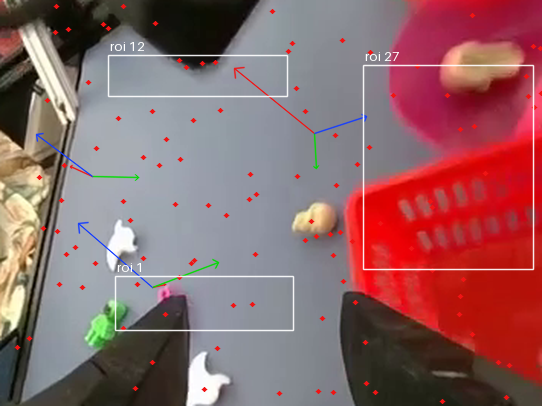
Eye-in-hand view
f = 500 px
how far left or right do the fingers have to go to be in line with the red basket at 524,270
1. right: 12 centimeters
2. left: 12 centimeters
1. right: 12 centimeters
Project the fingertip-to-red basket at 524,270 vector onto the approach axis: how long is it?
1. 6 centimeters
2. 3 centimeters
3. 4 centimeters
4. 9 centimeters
4. 9 centimeters
